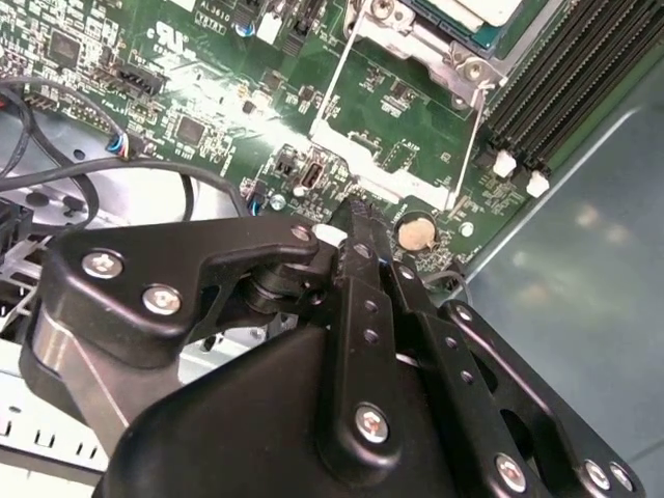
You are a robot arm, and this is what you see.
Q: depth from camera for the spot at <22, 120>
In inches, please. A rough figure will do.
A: about 7 inches
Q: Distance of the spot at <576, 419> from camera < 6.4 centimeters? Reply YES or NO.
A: NO
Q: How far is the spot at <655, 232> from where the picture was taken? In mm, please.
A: about 145 millimeters
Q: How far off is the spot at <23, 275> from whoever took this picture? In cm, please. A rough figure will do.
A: about 19 centimeters
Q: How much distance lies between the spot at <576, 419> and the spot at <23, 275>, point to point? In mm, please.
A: about 222 millimeters
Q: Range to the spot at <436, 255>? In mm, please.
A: about 230 millimeters
